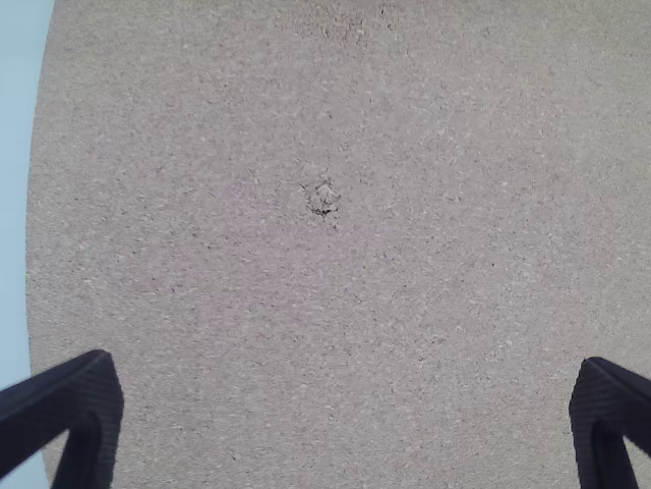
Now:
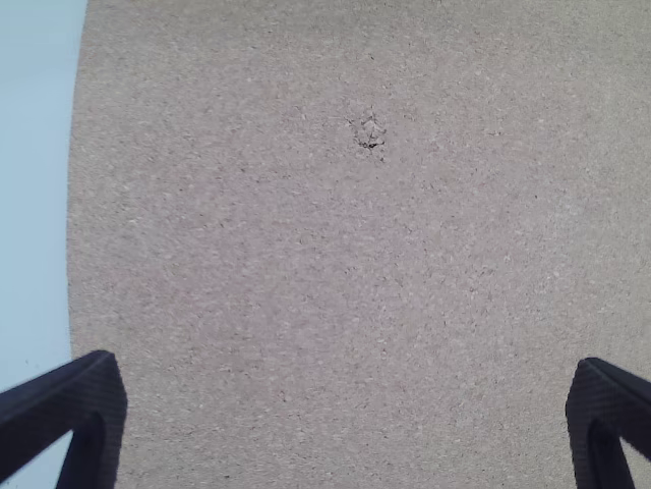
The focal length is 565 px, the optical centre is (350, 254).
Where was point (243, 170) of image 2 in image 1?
[194, 235]
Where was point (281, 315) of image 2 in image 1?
[230, 379]
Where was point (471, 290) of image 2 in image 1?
[420, 359]
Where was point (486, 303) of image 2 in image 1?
[435, 371]
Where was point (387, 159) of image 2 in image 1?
[339, 226]
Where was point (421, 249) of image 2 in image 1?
[371, 318]
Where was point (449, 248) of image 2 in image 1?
[399, 317]
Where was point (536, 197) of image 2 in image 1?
[493, 264]
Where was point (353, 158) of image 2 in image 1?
[305, 225]
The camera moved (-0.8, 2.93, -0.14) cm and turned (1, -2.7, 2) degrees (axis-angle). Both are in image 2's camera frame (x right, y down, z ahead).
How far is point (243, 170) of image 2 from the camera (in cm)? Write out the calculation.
In image 1: (194, 235)
Lens distortion: small
With the camera's turn undone = (194, 235) rotated by (-1, 2.7, -2) degrees = (222, 250)
Disparity in y = 250 - 170 = 80 px
Pixels from centre = 250 - 254 = -4 px
Depth = (focal length * move down - pixels from centre * move ahead) / disparity = (565 * 2.93 - (-4) * (-0.14)) / 80 = (1655.45 - 0.56) / 80 = 1654.89 / 80 = 20.7 cm
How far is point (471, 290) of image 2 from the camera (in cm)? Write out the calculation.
In image 1: (420, 359)
Lens distortion: small
With the camera's turn undone = (420, 359) rotated by (-1, 2.7, -2) degrees = (451, 367)
Disparity in y = 367 - 290 = 77 px
Pixels from centre = 367 - 254 = 113 px
Depth = (focal length * move down - pixels from centre * move ahead) / disparity = (565 * 2.93 - 113 * (-0.14)) / 77 = (1655.45 - (-15.82)) / 77 = 1671.27 / 77 = 21.7 cm
